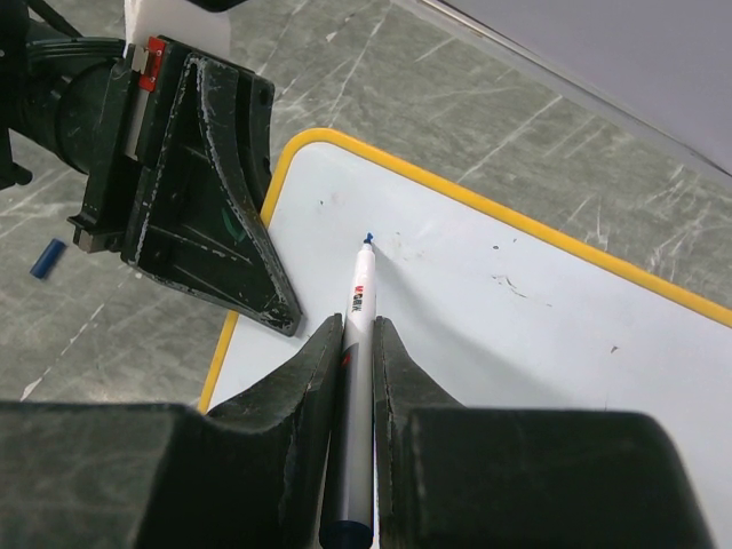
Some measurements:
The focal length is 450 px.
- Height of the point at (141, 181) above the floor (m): 0.268
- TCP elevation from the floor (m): 0.299
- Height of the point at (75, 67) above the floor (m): 0.277
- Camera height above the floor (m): 0.447
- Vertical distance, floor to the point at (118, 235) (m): 0.253
